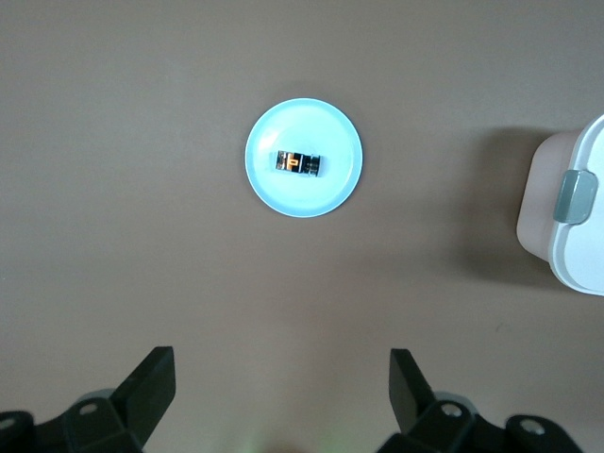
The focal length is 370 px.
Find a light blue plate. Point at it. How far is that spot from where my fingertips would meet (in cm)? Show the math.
Where the fingertips would meet: at (282, 368), depth ≈ 16.4 cm
Light blue plate: at (307, 126), depth ≈ 58.1 cm
Ahead = object depth - fingertip depth = 58.1 - 16.4 = 41.7 cm
Right of the fingertips ≈ 1.4 cm
Down from the fingertips ≈ -22.7 cm
Straight-line distance = √(ahead² + right² + down²) = √(41.7² + 1.4² + (-22.7)²) = 47.5 cm
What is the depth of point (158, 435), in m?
0.695
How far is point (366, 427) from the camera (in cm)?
68.0
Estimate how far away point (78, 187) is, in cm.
61.2
